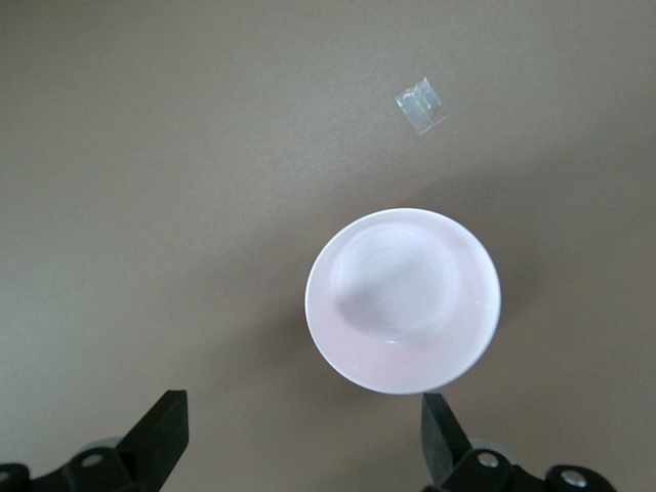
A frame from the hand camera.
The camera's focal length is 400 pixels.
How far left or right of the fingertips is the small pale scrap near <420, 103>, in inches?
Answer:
2.8 inches to the right.
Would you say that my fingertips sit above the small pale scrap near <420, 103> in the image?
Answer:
No.
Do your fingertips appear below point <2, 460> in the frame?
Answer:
No.
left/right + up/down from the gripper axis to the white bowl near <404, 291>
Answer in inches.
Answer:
2.5 inches to the right; 0.8 inches up.
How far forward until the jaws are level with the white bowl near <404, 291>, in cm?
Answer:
12.6 centimetres.
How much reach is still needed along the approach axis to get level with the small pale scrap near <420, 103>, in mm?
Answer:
116 millimetres.
